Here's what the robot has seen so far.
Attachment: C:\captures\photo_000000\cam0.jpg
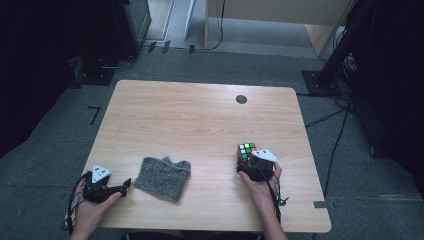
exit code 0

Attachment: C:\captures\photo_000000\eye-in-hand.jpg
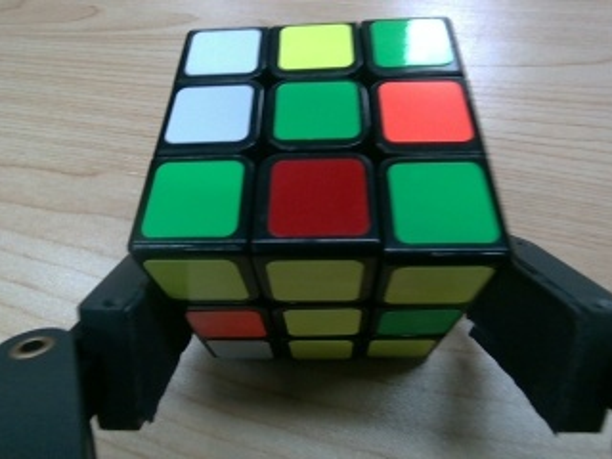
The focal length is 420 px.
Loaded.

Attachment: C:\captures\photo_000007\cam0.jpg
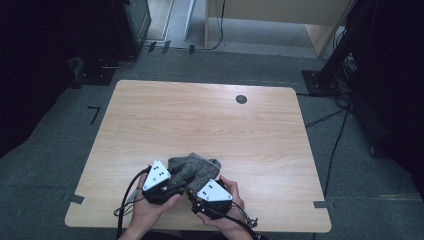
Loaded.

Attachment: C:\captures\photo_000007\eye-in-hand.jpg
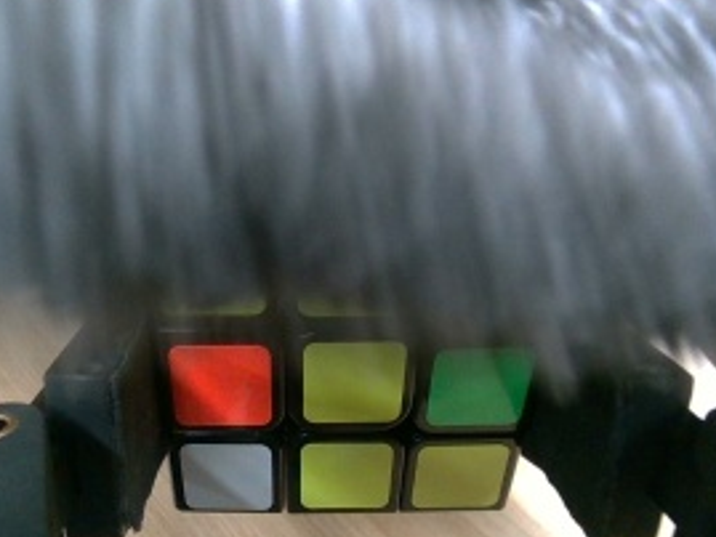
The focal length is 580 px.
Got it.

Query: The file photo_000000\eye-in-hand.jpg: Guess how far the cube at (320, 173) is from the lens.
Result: ~60 millimetres
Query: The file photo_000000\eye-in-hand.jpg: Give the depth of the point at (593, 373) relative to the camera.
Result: ~64 millimetres
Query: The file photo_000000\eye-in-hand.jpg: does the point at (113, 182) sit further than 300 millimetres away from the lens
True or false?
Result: false
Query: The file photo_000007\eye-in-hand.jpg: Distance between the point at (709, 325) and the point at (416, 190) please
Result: ~37 millimetres
